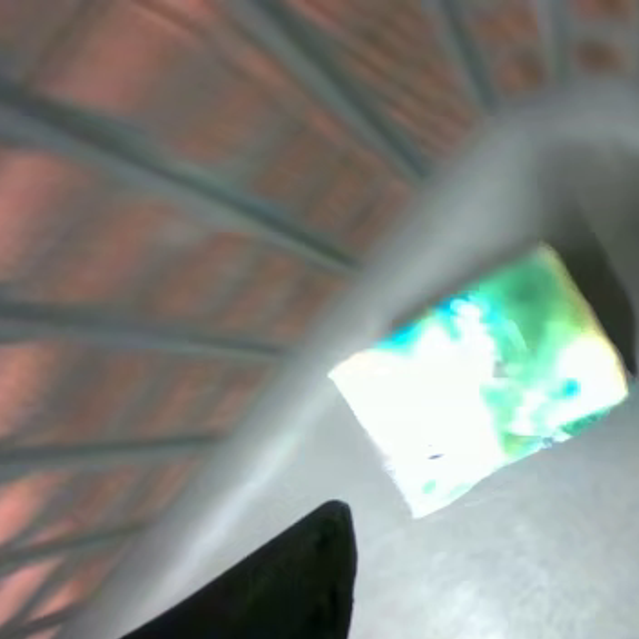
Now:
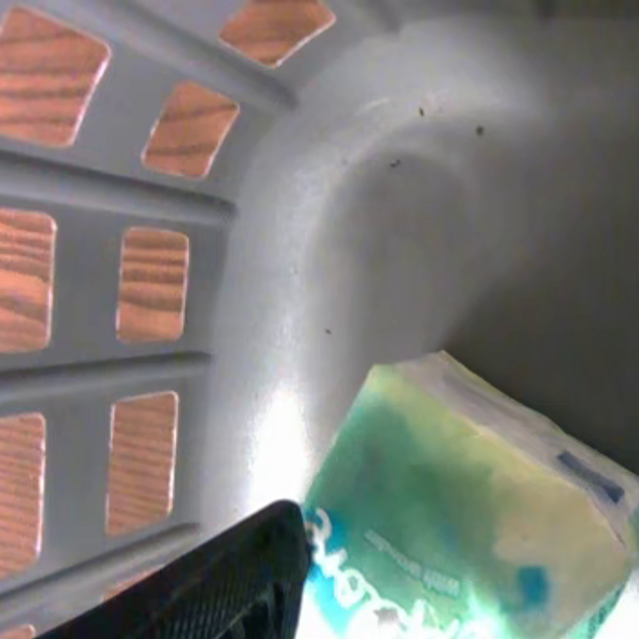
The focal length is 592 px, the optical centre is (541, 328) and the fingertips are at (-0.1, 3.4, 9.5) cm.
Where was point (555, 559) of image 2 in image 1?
[584, 380]
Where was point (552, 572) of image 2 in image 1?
[582, 385]
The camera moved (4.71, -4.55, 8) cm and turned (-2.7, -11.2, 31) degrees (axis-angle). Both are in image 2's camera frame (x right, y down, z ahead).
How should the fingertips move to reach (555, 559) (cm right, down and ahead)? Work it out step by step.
Same point in image 1: (584, 380)
Lens distortion: small
Without the rotation = (584, 380) rotated by (2.7, 11.2, -31) degrees = (712, 293)
Parallax in y = 293 − 559 = -266 px
Pixels from centre = 293 − 328 = -35 px
Depth = (focal length × move down − pixels from centre × move ahead) / parallax = (592 × (-4.55) − (-35) × 8) / (-266) = (-2693.6 − (-280)) / (-266) = -2413.6 / (-266) = 9.1 cm
Right of the camera = (x − centre x) × depth / focal length = (555 − 541) × 9.1 / 592 = 0.2 cm
Down from the camera = (y − centre y) × depth / focal length = (559 − 328) × 9.1 / 592 = 3.6 cm
From the fingertips = (right, down, depth) − fingertips = (0.2, 3.6, 9.1) − (-0.1, 3.4, 9.5) = (0.3, 0.2, -0.4) cm
If I closed now, would that point be between the fingertips? yes
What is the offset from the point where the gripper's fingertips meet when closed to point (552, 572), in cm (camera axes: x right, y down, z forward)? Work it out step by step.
Same point in image 1: (582, 385)
Lens distortion: small
Without the rotation = (582, 385) rotated by (2.7, 11.2, -31) degrees = (713, 298)
Parallax in y = 298 − 572 = -274 px
Pixels from centre = 298 − 328 = -30 px
Depth = (focal length × move down − pixels from centre × move ahead) / parallax = (592 × (-4.55) − (-30) × 8) / (-274) = (-2693.6 − (-240)) / (-274) = -2453.6 / (-274) = 9.0 cm
Right of the camera = (x − centre x) × depth / focal length = (552 − 541) × 9.0 / 592 = 0.2 cm
Down from the camera = (y − centre y) × depth / focal length = (572 − 328) × 9.0 / 592 = 3.7 cm
From the fingertips = (right, down, depth) − fingertips = (0.2, 3.7, 9.0) − (-0.1, 3.4, 9.5) = (0.3, 0.3, -0.5) cm
If I closed now, would that point be between the fingertips? yes
